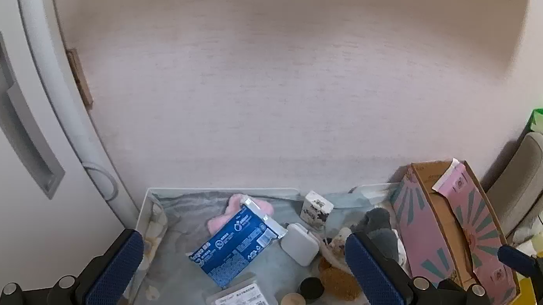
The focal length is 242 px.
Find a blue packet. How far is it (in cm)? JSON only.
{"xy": [233, 250], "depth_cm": 34.6}
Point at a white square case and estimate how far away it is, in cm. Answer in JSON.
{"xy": [298, 249], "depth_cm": 37.6}
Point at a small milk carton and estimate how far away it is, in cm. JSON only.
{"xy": [317, 209], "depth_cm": 38.4}
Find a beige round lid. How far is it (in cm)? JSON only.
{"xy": [292, 303], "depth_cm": 33.3}
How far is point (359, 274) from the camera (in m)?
0.087
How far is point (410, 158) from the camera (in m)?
0.357
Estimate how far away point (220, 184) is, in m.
0.404
